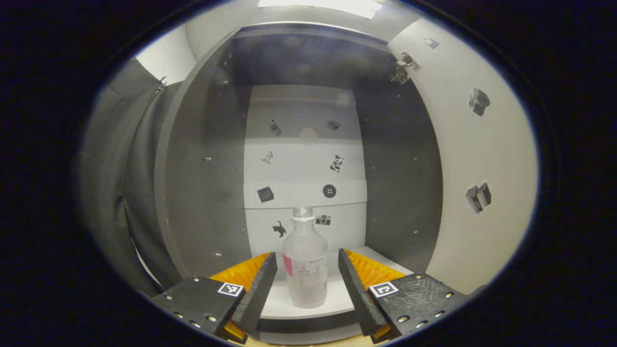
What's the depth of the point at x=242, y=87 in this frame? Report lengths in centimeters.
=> 33 centimeters
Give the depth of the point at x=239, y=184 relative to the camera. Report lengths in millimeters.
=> 372 millimeters
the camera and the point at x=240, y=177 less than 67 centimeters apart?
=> yep
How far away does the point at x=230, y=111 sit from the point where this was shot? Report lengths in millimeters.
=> 277 millimeters
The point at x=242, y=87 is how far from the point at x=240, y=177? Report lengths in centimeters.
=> 28 centimeters
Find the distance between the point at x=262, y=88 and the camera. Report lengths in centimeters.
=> 46 centimeters
